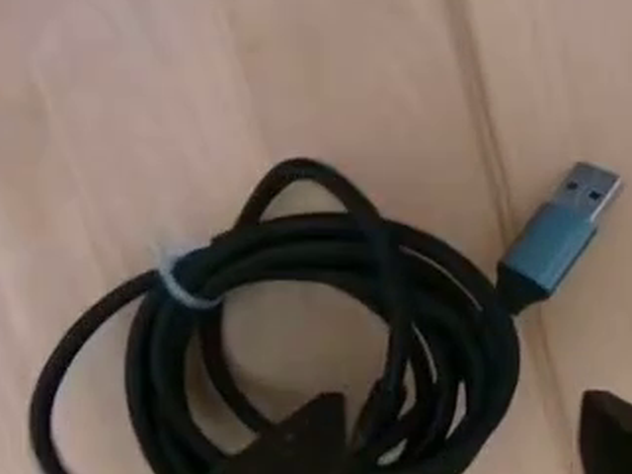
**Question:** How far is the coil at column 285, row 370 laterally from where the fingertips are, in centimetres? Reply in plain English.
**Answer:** The left-right offset of the coil at column 285, row 370 with respect to the end effector is 4.0 cm left.

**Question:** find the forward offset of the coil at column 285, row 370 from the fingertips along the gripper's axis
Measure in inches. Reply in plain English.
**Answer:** The forward distance from the fingertips along the approach axis to the coil at column 285, row 370 is 2.0 in.

